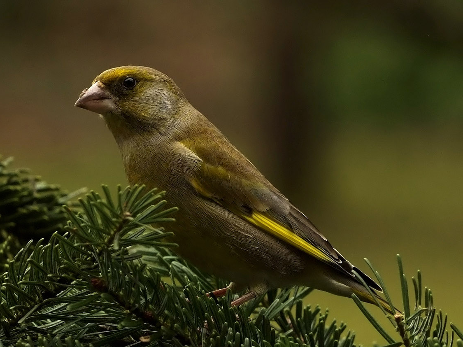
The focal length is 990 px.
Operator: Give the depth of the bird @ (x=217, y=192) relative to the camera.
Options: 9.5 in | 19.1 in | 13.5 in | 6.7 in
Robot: 13.5 in
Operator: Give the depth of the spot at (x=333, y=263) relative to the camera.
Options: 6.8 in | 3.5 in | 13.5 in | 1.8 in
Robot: 13.5 in
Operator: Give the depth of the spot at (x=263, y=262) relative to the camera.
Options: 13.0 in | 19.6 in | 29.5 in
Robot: 13.0 in
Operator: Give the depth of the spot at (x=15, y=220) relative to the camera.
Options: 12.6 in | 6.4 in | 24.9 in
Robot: 12.6 in
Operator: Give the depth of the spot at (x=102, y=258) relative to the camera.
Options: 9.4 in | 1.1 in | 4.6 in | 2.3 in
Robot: 9.4 in
